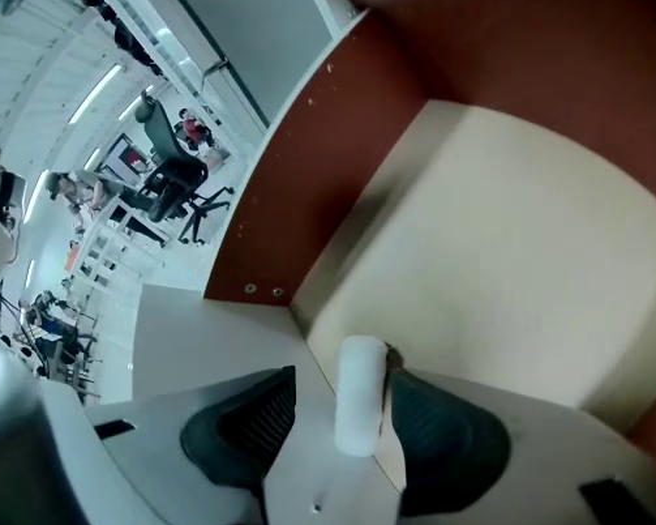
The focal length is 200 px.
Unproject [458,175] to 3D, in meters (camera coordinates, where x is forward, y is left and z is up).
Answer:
(0.133, -0.103, 0.071)

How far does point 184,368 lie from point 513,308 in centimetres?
23.1

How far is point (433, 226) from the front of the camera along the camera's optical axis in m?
0.142

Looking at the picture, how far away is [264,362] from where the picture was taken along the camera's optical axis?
160 mm

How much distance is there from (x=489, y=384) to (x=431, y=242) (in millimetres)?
114

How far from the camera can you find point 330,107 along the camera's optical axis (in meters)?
0.129

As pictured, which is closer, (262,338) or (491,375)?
(491,375)

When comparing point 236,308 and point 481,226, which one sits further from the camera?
point 236,308

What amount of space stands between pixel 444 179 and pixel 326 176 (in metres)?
0.099

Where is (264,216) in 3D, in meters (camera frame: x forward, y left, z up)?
(0.160, 0.054, 0.039)

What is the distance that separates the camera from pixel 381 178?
17.8 centimetres

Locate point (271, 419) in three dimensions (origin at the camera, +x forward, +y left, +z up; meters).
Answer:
(0.070, 0.025, -0.068)

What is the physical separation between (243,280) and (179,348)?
8.5cm

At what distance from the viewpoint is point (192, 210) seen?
151.2 centimetres

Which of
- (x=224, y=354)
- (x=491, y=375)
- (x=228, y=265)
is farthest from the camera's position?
(x=228, y=265)

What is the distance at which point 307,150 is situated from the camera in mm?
143

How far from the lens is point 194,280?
4.189ft

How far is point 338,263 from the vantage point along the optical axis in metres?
0.196

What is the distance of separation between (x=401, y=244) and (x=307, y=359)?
146mm

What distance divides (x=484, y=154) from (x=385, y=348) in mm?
172

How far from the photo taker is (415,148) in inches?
6.25

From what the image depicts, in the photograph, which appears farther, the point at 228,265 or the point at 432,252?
the point at 228,265

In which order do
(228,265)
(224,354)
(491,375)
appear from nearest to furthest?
(491,375) → (224,354) → (228,265)
